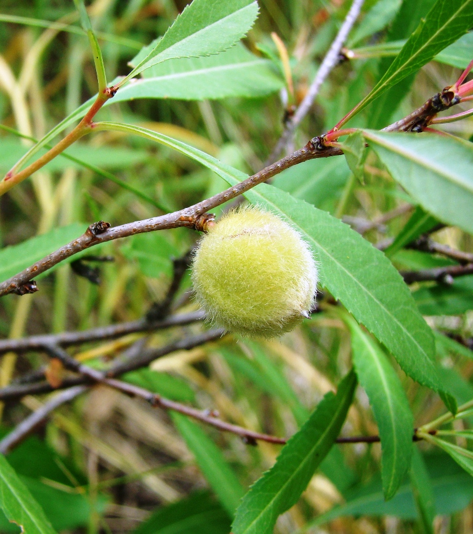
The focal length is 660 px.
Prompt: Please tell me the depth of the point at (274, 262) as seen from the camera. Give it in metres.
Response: About 0.095 m from the camera.

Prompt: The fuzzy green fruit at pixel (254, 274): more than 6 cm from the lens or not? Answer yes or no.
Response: yes

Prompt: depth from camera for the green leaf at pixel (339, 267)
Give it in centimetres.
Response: 10.8 cm.

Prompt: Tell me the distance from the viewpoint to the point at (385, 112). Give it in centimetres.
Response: 14.7 cm, roughly.

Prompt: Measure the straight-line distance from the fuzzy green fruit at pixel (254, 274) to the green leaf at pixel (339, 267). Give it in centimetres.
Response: Around 2.0 cm.

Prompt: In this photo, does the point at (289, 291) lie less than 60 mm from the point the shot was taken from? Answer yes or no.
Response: no

